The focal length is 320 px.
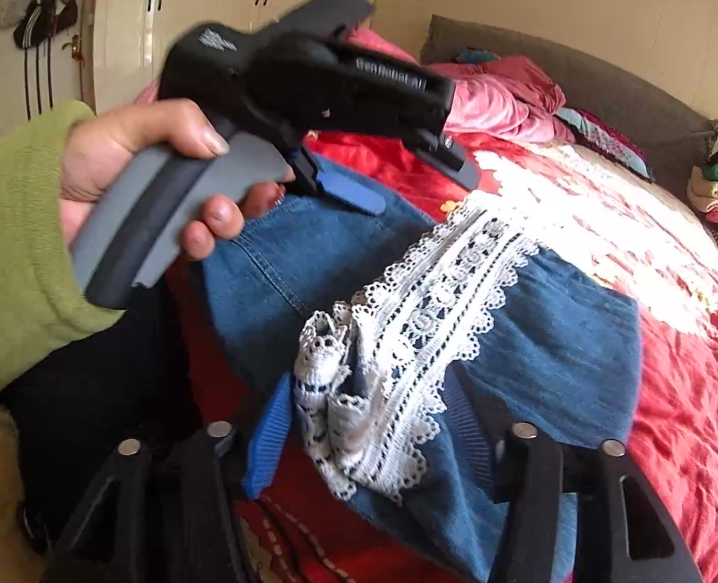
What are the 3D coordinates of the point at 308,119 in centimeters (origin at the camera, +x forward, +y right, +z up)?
(11.8, -2.1, 7.0)

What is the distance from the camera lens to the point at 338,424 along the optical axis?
0.354 ft

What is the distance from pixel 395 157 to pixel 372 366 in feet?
1.054

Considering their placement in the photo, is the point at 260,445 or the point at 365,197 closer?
the point at 260,445

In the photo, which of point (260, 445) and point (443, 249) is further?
point (443, 249)

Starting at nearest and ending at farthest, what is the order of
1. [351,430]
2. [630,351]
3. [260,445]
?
[260,445]
[351,430]
[630,351]

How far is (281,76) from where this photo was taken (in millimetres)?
96

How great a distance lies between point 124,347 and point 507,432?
0.192 metres

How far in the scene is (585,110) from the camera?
1.228m

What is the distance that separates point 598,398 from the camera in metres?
0.132

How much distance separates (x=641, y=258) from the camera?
11.18 inches

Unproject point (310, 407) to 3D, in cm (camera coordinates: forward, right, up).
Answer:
(11.0, -1.8, -4.1)

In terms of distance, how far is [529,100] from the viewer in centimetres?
109.3

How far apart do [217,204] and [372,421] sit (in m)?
0.106

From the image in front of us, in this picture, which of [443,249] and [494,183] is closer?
[443,249]

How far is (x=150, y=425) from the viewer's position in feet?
0.444

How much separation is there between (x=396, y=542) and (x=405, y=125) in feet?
0.556

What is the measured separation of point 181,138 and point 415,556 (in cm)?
19.2

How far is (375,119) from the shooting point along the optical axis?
4.46 inches

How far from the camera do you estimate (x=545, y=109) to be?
3.680ft

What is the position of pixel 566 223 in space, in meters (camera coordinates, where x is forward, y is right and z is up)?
(0.305, 0.233, 0.076)

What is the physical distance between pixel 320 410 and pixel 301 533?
0.230ft

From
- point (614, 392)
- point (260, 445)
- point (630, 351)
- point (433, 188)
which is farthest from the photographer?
point (433, 188)
